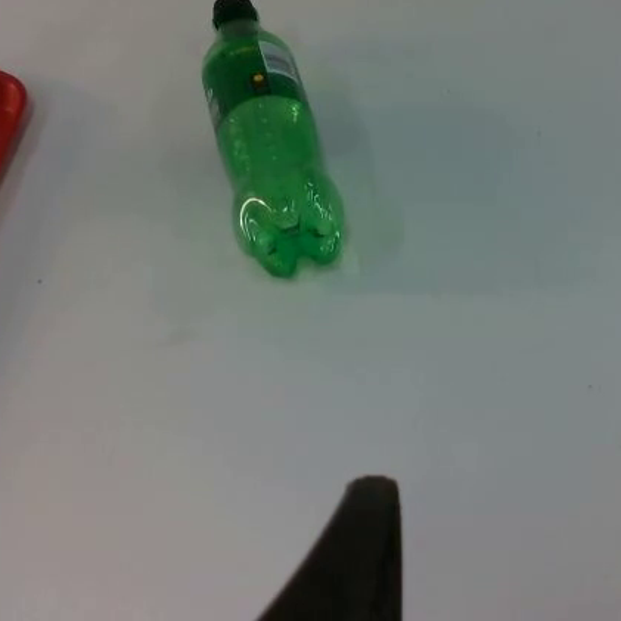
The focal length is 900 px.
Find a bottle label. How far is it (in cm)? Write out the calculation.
Location: (254, 68)
Opposite edges: (205, 91), (294, 64)
Size in the image = √((294 − 205)² + (91 − 64)²) = 93 px
Actual size ≈ 5.6 cm
Distance = focal length × actual size ÷ size in the image = 900 × 5.6 ÷ 93 = 54.2 cm
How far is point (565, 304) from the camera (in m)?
0.497
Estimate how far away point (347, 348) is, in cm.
48.4
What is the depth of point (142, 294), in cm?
51.4
